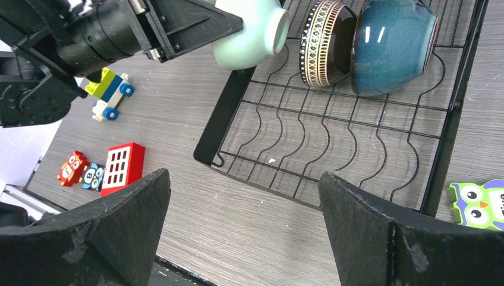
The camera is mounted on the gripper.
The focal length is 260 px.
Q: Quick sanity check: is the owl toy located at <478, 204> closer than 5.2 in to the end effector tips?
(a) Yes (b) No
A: (b)
